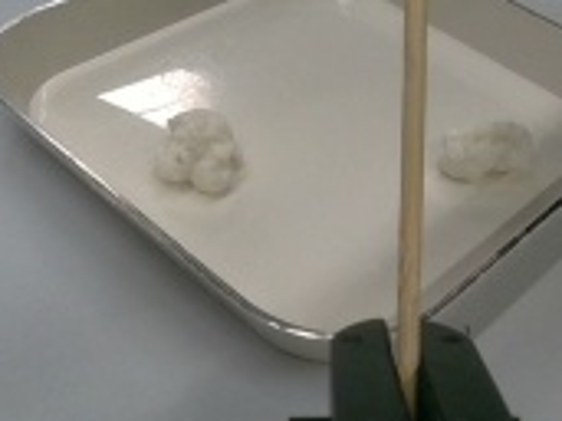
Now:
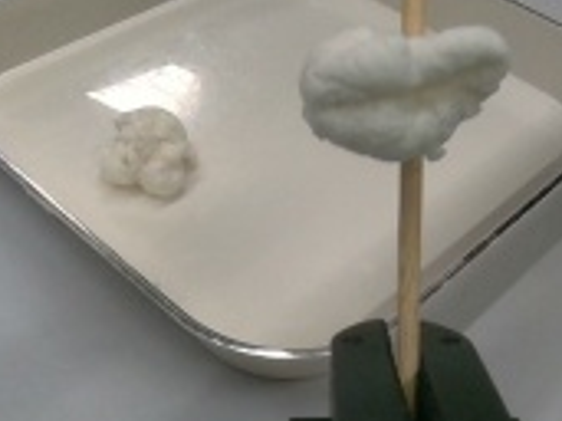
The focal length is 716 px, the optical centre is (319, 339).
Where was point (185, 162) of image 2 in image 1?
[233, 161]
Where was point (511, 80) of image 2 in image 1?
[533, 88]
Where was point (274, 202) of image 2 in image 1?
[315, 198]
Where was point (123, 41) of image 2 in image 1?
[168, 45]
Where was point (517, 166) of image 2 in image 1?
[540, 169]
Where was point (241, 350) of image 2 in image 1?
[298, 333]
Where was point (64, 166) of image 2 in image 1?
[118, 161]
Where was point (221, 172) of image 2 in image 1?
[265, 170]
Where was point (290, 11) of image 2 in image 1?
[324, 19]
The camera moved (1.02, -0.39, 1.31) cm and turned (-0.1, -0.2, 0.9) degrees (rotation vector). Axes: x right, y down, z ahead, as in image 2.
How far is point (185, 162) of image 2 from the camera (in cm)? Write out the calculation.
Same point in image 1: (233, 161)
Lens distortion: small
Without the rotation = (233, 161) rotated by (0.1, 0.2, -0.9) degrees = (233, 161)
Shift in x = 233 − 185 = 48 px
Pixels from centre = 233 − 319 = -86 px
Depth = (focal length × move right − pixels from centre × move ahead) ÷ shift = (716 × 1.02 − (-86) × 1.31) ÷ 48 = (730.32 − (-112.66)) ÷ 48 = 842.98 ÷ 48 = 17.6 cm
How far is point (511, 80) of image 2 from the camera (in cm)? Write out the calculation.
Same point in image 1: (533, 88)
Lens distortion: small
Without the rotation = (533, 88) rotated by (0.1, 0.2, -0.9) degrees = (532, 83)
Shift in x = 532 − 511 = 21 px
Pixels from centre = 532 − 319 = 213 px
Depth = (focal length × move right − pixels from centre × move ahead) ÷ shift = (716 × 1.02 − 213 × 1.31) ÷ 21 = (730.32 − 279.03) ÷ 21 = 451.29 ÷ 21 = 21.5 cm
